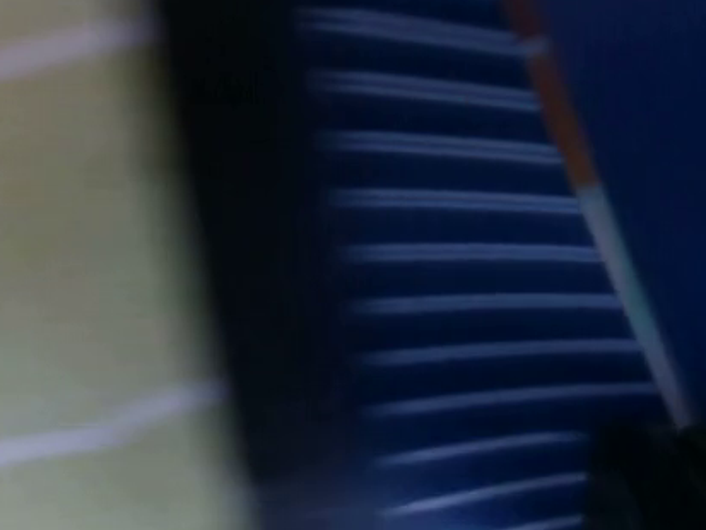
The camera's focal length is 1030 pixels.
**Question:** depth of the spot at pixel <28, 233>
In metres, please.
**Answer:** approx. 0.107 metres

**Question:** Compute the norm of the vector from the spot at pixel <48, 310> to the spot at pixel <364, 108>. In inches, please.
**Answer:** approx. 1.6 inches

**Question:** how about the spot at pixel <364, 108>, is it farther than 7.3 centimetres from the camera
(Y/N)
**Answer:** Y

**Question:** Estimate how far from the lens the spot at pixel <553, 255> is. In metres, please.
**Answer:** approx. 0.124 metres

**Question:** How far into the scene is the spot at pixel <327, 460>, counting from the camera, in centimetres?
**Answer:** approx. 11.7 centimetres

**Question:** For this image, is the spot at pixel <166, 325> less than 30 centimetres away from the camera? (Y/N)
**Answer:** Y

